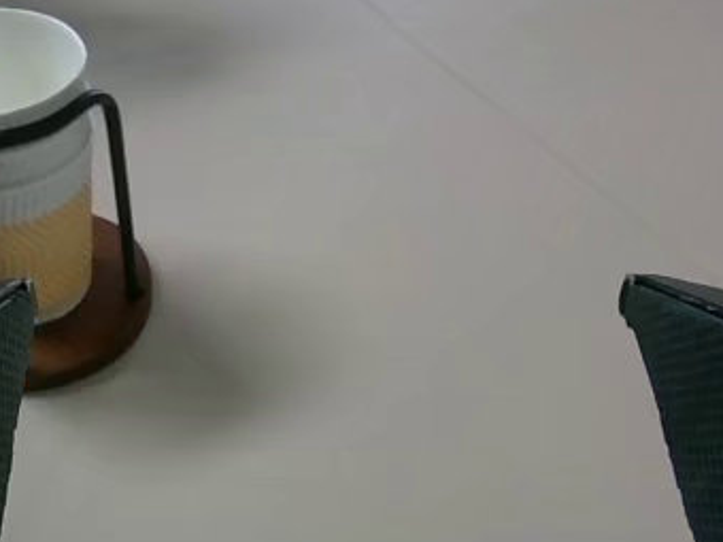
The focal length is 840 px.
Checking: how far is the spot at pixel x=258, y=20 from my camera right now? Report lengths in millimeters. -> 546 mm or so.
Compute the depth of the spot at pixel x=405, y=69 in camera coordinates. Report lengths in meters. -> It's about 0.52 m away.
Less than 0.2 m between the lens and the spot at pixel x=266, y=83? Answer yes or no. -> no
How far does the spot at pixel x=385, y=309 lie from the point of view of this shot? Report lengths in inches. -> Approximately 15 in.
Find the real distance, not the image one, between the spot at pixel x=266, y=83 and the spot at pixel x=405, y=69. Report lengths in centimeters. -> The distance is about 9 cm.
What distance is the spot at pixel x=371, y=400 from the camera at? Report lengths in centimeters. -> Close to 35 cm.
